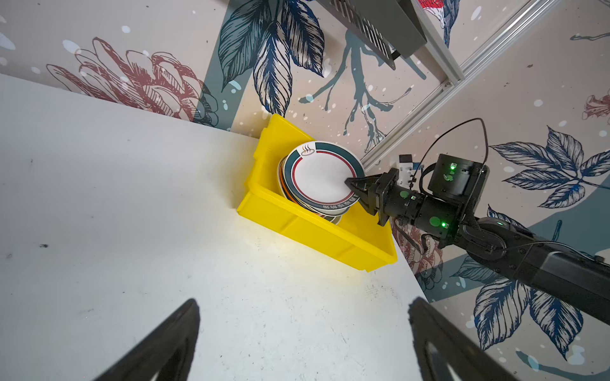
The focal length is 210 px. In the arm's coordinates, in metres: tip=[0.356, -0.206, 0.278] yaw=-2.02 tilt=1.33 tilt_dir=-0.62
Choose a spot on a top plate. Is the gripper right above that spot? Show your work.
Top plate: at (320, 175)
Spot straight below the gripper: below the image
Error right in the image ≈ 0.165 m
Error up in the image ≈ 0.344 m
Image right, in the arm's axes = (cos(yaw), sin(yaw)) = (cos(-2.02), sin(-2.02)) = (-0.434, -0.901)
Image up, in the arm's axes = (-sin(yaw), cos(yaw)) = (0.901, -0.434)
Move = error right · image right + error up · image up = 0.165 · (-0.434, -0.901) + 0.344 · (0.901, -0.434) = (0.238, -0.298) m
New position = tip + move = (0.356, -0.206) + (0.238, -0.298) = (0.594, -0.504) m
Length of the move = √(0.238² + (-0.298)²) = 0.381 m
Lined up (within 0.02 m)? 0.381 ≥ 0.02, so no
